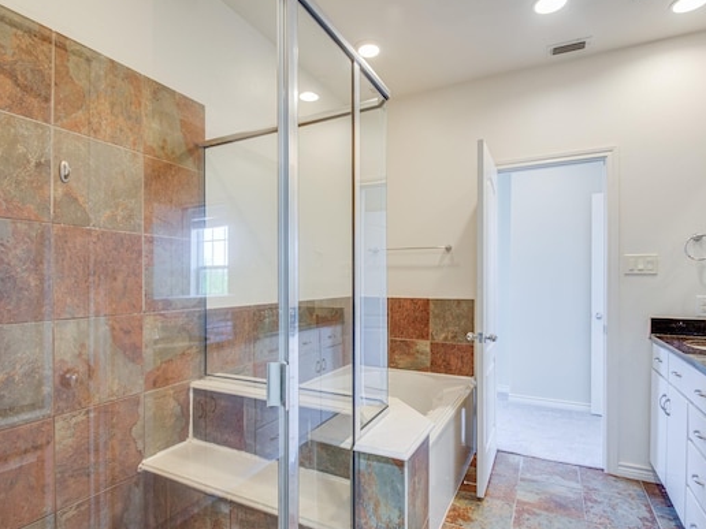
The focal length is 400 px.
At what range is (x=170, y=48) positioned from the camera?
1.84 m

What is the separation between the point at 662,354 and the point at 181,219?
2659 mm

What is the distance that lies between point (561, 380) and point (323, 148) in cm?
340

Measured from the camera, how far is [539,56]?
8.68ft

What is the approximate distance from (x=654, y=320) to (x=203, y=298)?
8.58 feet

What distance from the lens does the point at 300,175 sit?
1.49 meters

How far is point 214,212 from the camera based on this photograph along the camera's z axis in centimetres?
202

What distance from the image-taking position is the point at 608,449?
252cm

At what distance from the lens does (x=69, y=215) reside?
145 centimetres

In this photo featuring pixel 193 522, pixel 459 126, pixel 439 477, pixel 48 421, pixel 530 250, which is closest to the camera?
pixel 48 421

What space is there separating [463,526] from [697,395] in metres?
1.22

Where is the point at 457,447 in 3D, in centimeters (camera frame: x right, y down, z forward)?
(61, 108, 234)

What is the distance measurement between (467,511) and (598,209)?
288 cm

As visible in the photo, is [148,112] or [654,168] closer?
[148,112]

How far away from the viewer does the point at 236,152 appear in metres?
2.07

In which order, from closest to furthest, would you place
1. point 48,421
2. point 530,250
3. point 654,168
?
1. point 48,421
2. point 654,168
3. point 530,250

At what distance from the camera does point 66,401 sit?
1419mm

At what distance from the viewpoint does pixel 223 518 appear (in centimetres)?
156

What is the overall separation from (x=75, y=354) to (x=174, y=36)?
147cm

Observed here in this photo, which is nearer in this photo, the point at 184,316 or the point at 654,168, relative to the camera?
the point at 184,316

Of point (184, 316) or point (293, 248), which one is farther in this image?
point (184, 316)

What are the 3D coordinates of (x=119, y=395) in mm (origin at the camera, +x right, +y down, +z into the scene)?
(-966, 544, 1617)

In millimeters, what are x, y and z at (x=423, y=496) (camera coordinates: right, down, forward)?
(286, 952, 1616)
